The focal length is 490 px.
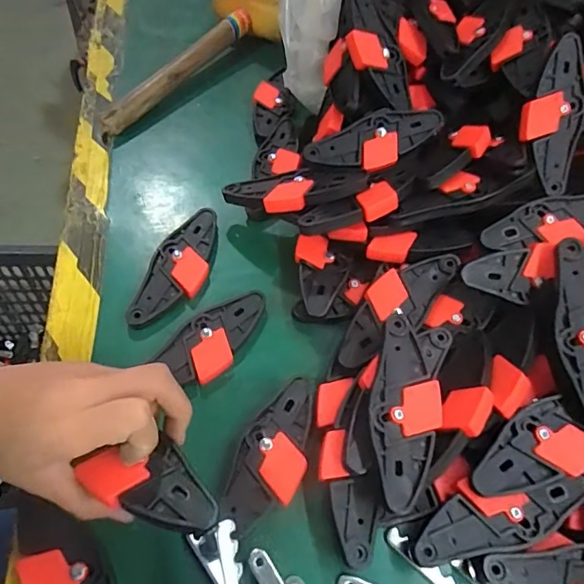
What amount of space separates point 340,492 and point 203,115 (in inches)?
16.05

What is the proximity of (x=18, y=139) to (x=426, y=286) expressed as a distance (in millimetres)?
1612

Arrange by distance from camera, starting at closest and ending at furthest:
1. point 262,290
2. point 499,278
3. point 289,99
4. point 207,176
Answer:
point 499,278 < point 262,290 < point 207,176 < point 289,99

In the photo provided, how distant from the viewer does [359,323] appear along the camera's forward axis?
39.4cm

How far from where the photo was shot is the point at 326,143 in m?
0.425

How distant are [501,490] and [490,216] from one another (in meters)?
0.210

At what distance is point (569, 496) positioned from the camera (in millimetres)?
348

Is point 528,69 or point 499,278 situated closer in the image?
point 499,278

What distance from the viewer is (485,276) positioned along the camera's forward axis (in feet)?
1.247

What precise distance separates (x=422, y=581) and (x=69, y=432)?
0.796ft

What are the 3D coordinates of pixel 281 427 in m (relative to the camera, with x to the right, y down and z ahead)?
(-0.008, 0.096, 0.359)

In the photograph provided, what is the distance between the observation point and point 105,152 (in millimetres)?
486

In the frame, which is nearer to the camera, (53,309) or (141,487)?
(141,487)

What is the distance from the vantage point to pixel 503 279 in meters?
0.382

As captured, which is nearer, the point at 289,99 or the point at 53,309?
the point at 53,309

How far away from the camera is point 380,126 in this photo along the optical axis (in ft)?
1.414

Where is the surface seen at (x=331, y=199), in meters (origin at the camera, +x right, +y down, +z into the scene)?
(0.032, -0.076, 0.405)

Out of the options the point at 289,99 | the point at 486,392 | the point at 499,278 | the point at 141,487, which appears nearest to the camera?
the point at 141,487

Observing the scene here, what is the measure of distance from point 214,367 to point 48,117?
153.6 centimetres

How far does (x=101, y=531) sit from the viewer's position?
12.80 inches

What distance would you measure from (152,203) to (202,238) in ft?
0.224

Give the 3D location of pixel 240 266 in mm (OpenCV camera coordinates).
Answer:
(-47, -23, 442)

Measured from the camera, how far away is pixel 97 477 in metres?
0.285
